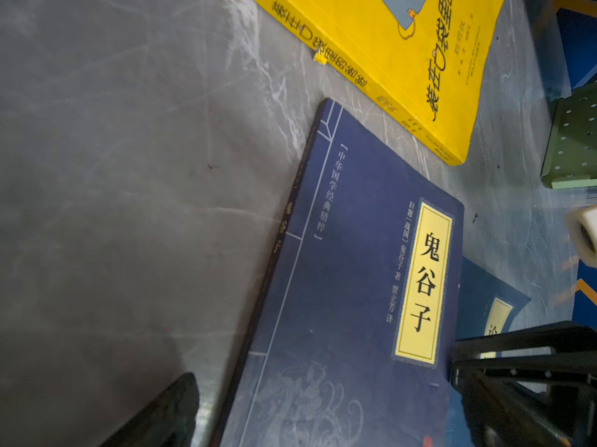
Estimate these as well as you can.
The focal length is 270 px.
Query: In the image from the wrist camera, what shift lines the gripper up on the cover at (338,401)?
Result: 0.4 cm to the right, 4.4 cm down
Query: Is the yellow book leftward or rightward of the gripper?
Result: Right
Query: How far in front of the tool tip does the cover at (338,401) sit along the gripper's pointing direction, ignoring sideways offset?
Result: 2.5 cm
